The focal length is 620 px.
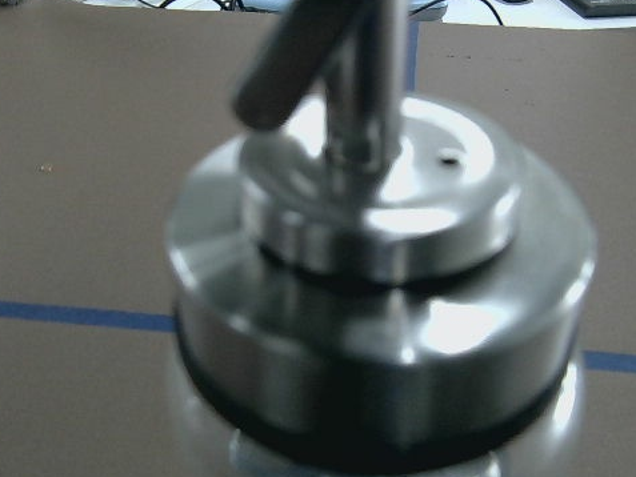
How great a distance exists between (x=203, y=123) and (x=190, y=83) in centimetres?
6.8

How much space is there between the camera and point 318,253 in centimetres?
6.5

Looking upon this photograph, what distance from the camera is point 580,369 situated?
0.260m

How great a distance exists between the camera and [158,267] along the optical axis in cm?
31.3

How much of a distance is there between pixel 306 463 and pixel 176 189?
1.025 ft

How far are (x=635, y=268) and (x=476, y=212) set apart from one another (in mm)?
286

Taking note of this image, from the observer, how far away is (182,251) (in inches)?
2.85

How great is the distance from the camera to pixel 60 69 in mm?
496

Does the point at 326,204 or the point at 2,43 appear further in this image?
the point at 2,43

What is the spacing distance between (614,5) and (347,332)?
974 millimetres

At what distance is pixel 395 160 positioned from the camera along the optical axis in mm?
71

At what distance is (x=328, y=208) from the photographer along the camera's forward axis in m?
0.065

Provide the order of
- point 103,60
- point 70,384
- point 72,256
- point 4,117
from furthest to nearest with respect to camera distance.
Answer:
point 103,60 → point 4,117 → point 72,256 → point 70,384

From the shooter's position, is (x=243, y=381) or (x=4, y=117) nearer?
(x=243, y=381)

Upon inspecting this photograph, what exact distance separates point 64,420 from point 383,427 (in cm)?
21.4

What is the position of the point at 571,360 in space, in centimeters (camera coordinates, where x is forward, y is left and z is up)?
(26.5, -11.0, -5.3)

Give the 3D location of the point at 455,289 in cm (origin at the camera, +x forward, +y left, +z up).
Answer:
(6.5, -1.5, -0.5)

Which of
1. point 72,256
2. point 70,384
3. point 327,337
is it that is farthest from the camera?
point 72,256

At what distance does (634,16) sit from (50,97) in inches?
31.73

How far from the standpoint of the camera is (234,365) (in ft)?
0.225

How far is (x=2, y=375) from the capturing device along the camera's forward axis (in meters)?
0.262

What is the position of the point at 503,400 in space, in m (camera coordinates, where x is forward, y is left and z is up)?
(0.065, -0.020, -0.017)

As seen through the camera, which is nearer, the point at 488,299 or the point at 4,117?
the point at 488,299
